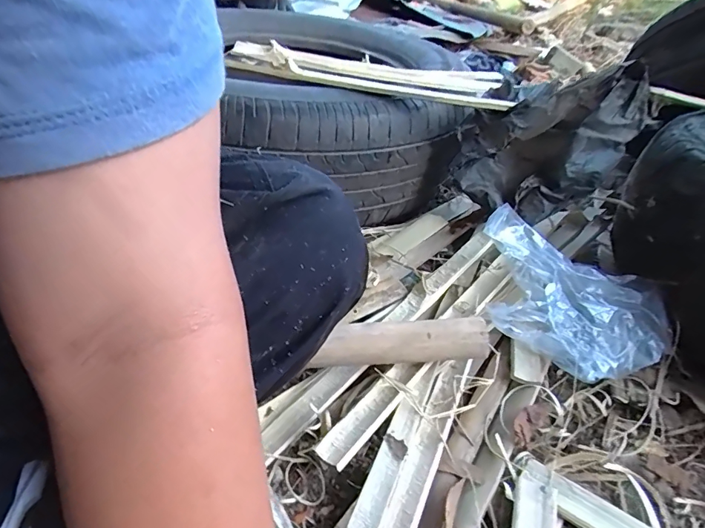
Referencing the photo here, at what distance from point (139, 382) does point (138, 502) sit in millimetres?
43

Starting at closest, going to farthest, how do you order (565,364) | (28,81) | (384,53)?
(28,81) → (565,364) → (384,53)

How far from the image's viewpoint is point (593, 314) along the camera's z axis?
1.347ft

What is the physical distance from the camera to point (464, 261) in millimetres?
504

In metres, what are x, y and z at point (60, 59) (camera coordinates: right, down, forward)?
(-0.085, -0.059, 0.125)

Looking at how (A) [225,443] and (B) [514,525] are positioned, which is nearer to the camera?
(A) [225,443]

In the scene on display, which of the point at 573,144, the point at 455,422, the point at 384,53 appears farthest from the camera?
the point at 384,53

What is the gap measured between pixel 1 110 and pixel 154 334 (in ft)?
0.27

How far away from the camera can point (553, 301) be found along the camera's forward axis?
1.357 feet

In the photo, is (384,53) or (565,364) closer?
(565,364)

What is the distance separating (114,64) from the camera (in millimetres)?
132

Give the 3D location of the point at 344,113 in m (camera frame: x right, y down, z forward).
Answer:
(-0.009, -0.175, 0.500)

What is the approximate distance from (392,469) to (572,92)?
1.399 feet

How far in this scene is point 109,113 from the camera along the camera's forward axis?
13.4cm

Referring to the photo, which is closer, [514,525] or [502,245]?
[514,525]

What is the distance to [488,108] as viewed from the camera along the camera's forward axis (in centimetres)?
52.0

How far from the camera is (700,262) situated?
412 millimetres

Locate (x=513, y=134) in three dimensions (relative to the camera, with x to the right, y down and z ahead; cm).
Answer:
(19.2, -15.5, 51.5)

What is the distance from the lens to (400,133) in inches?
21.03

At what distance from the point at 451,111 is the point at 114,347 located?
0.51 meters

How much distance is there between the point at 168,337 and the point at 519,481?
30.6 centimetres

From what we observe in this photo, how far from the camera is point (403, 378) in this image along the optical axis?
389 millimetres

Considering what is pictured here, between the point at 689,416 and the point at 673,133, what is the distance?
12.80 inches
